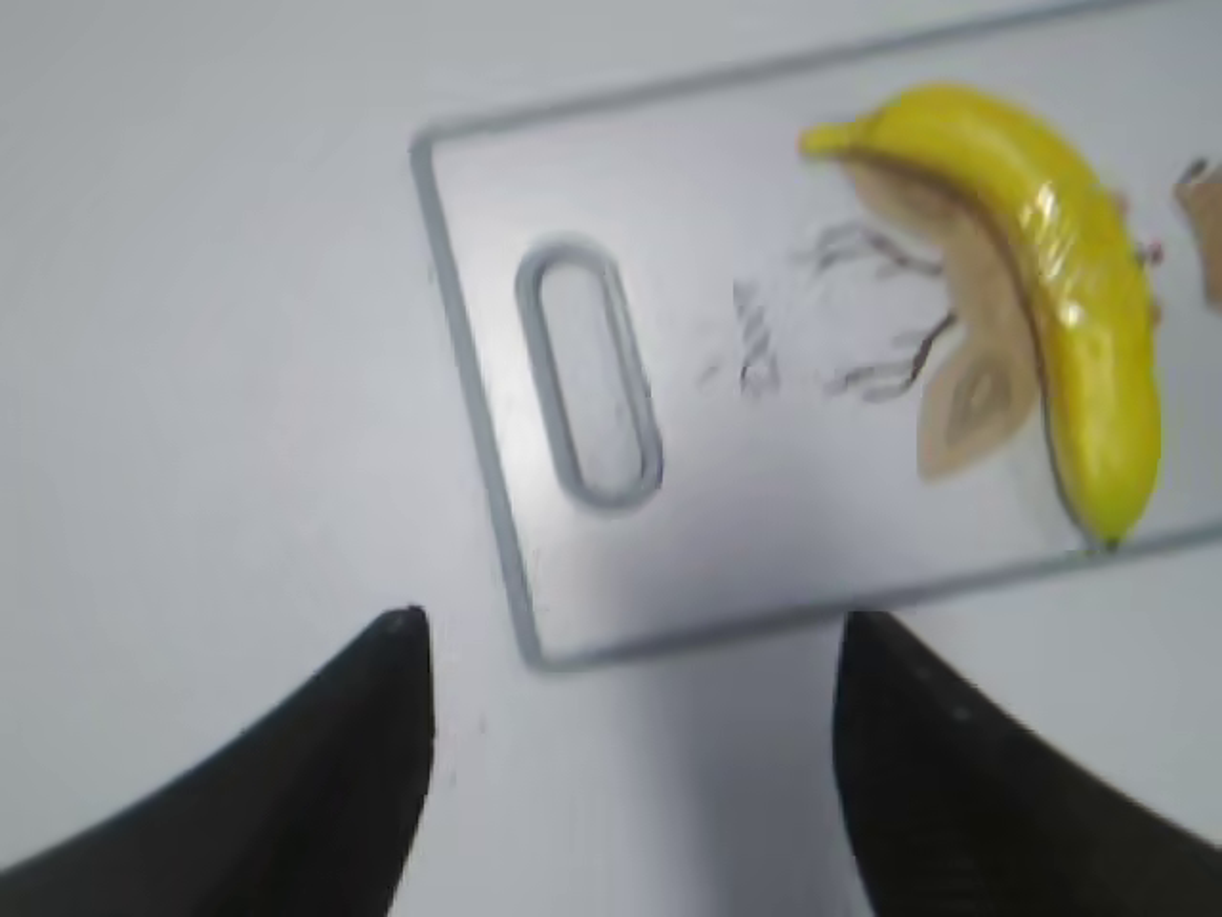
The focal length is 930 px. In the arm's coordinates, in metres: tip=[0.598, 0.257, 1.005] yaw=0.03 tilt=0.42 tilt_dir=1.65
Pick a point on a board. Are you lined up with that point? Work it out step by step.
Board: pixel (573, 612)
Spot straight below the gripper: (636, 557)
Gap right in the image ≈ -0.023 m
Gap up in the image ≈ -0.020 m
Image right, in the arm's axes = (cos(yaw), sin(yaw)) = (cos(0.03), sin(0.03)) = (1.000, 0.030)
Image up, in the arm's axes = (-sin(yaw), cos(yaw)) = (-0.030, 1.000)
Move = gap right · image right + gap up · image up = -0.023 · (1.000, 0.030) + (-0.020) · (-0.030, 1.000) = (-0.022, -0.021) m
New position = tip + move = (0.598, 0.257) + (-0.022, -0.021) = (0.576, 0.236) m
Distance to move = √((-0.022)² + (-0.021)²) = 0.030 m
Lined up (within 0.02 m)? 0.030 ≥ 0.02, so no
